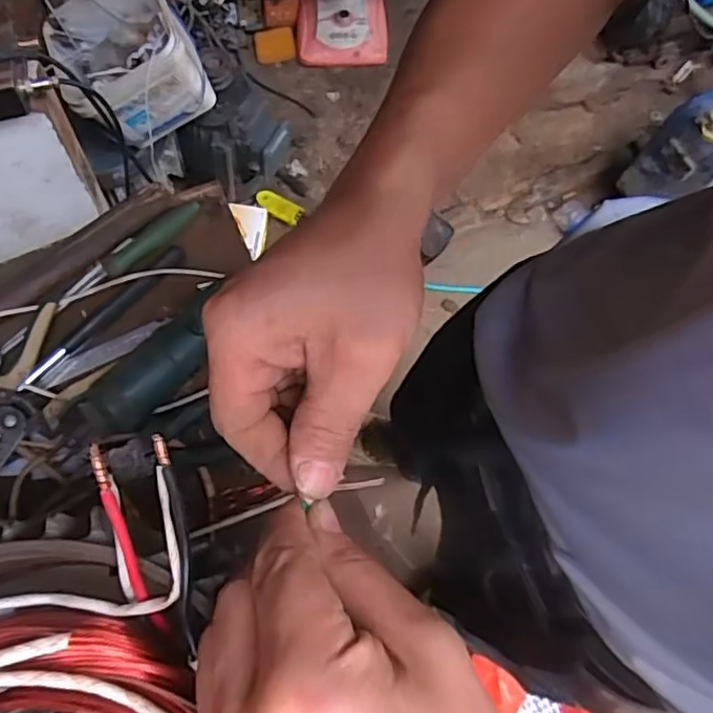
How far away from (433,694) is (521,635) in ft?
1.07

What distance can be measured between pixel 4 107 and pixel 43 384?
0.24 metres

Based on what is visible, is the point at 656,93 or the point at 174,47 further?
the point at 656,93

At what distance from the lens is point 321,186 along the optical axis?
1485 millimetres

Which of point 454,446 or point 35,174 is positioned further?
point 35,174

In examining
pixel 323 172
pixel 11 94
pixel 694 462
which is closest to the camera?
pixel 694 462

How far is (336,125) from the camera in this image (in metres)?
1.56

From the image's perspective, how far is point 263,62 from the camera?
1.59 metres

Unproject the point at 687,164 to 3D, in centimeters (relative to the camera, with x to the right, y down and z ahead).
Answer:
(59.9, -37.2, 127.0)

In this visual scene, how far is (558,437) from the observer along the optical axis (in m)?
0.32

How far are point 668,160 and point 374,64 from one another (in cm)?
72.4

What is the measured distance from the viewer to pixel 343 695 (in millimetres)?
178

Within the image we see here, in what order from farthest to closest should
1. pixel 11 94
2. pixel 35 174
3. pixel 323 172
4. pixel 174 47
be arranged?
pixel 323 172
pixel 174 47
pixel 35 174
pixel 11 94

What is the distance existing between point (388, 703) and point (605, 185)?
1.58m

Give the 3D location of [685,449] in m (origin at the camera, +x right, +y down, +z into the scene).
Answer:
(0.116, 0.030, 0.266)

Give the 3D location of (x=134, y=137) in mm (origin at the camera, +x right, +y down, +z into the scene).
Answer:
(-408, -403, 1075)

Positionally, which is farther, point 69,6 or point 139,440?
point 69,6

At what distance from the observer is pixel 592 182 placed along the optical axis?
5.133 ft

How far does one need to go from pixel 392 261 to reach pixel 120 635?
172mm

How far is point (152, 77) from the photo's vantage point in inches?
37.67

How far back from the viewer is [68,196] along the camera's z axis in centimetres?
60.6

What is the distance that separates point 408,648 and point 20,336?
18.64 inches

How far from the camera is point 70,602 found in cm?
24.7
